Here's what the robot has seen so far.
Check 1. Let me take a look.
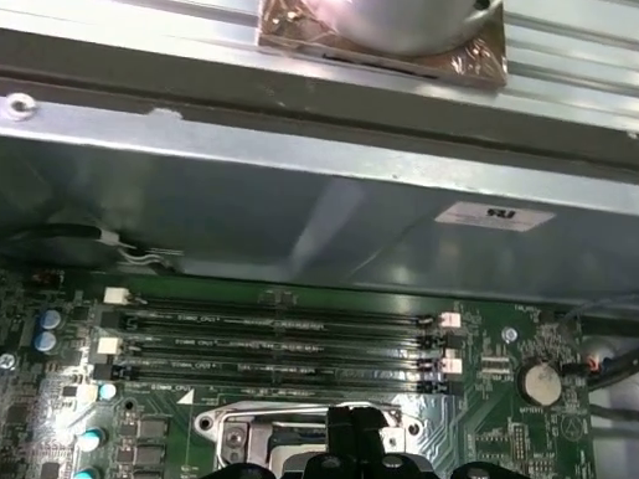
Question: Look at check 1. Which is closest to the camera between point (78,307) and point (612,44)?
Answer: point (78,307)

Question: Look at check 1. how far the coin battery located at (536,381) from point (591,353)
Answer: ~5.4 cm

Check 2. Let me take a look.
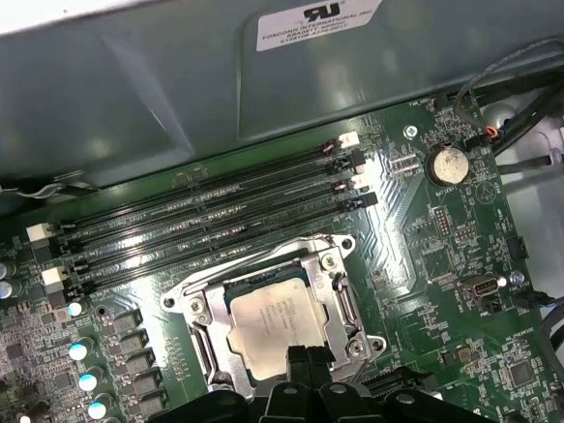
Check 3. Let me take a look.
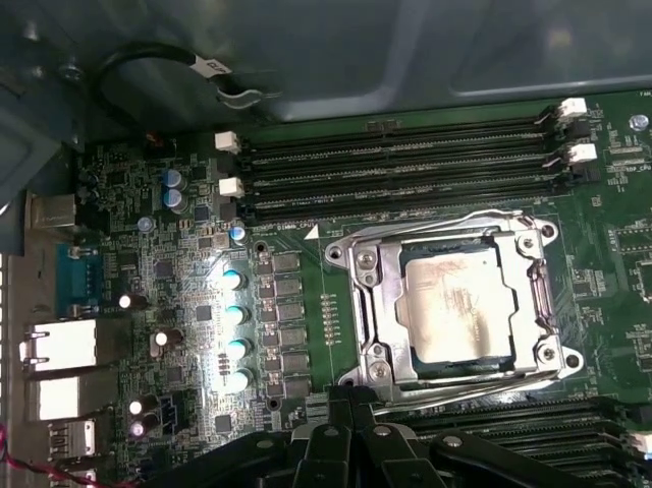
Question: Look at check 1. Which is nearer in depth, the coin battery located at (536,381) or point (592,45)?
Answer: the coin battery located at (536,381)

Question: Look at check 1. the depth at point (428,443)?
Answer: ~22.7 cm

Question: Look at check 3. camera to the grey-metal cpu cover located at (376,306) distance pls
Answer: ~16.9 cm

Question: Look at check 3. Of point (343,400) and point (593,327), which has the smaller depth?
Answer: point (343,400)

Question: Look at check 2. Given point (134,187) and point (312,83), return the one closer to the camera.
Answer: point (312,83)

